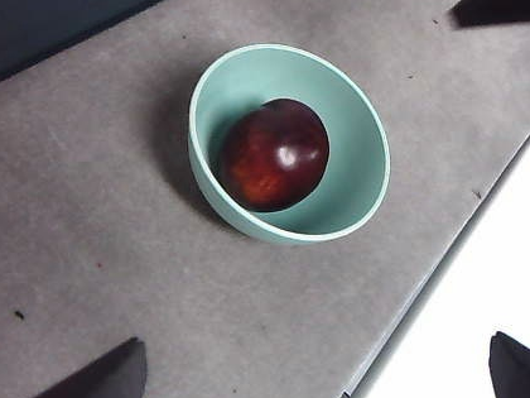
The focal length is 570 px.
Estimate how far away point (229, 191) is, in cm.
32.7
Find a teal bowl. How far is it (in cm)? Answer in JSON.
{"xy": [253, 76], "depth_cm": 35.0}
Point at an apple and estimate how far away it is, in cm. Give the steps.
Pixel: (275, 152)
Endpoints: (248, 115), (301, 200)
Apparent size = sqrt((301 - 248)^2 + (200 - 115)^2) = 100 px
Physical size: about 5.6 cm
Depth = focal length * physical size / apparent size = 570 * 5.6 / 100 = 31.9 cm
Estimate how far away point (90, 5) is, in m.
0.346
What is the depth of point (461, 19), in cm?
21.9
